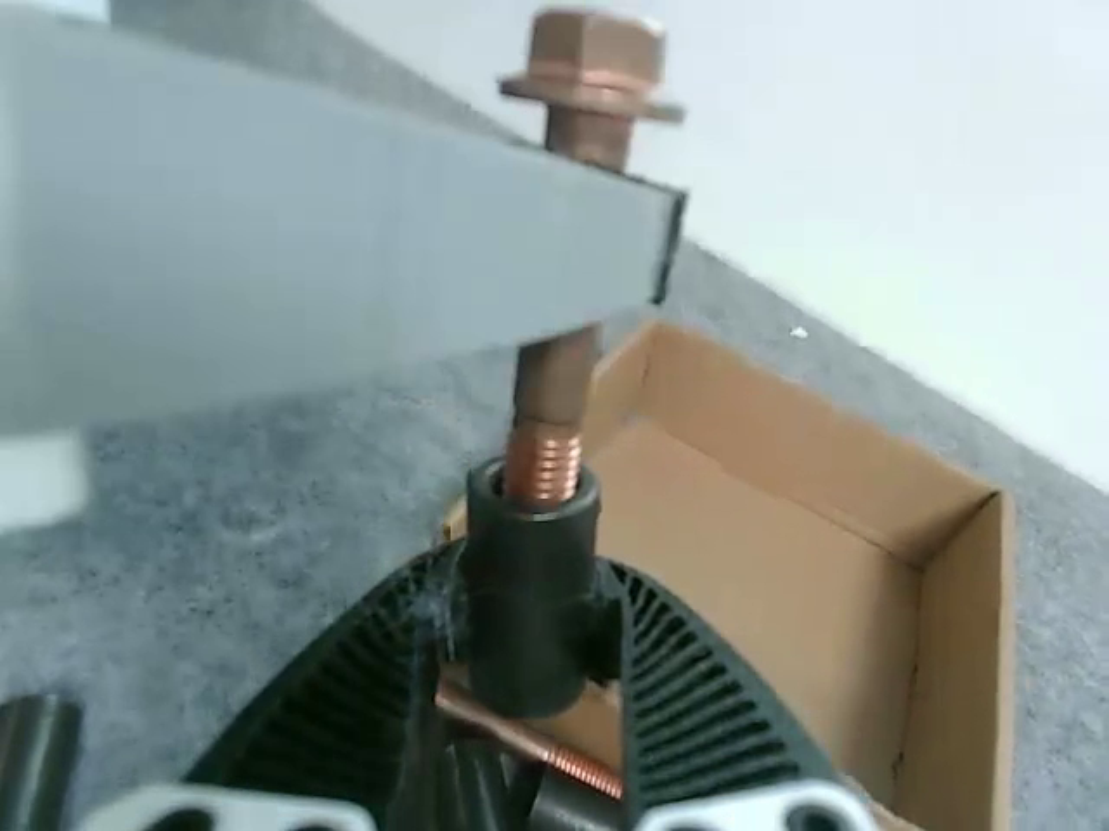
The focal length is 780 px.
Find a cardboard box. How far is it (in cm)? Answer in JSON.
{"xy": [849, 558], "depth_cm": 31.3}
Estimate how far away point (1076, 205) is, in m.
0.374
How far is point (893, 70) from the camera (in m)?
0.401
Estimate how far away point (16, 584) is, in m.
0.211
